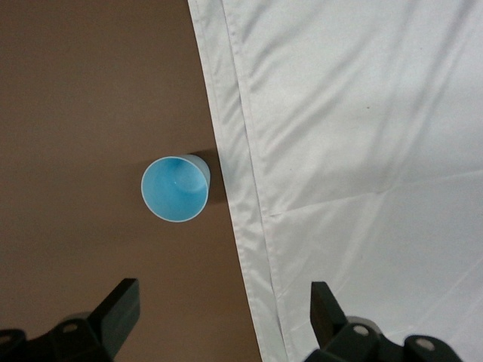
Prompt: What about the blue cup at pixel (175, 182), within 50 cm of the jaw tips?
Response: Yes

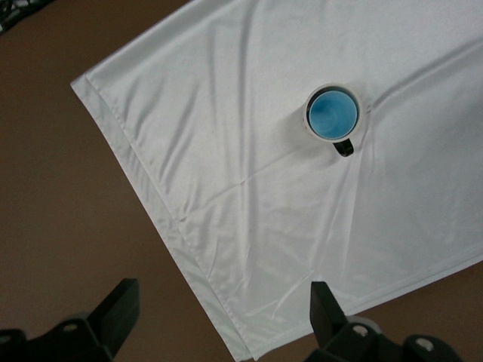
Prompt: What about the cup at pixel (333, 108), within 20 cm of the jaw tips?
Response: No

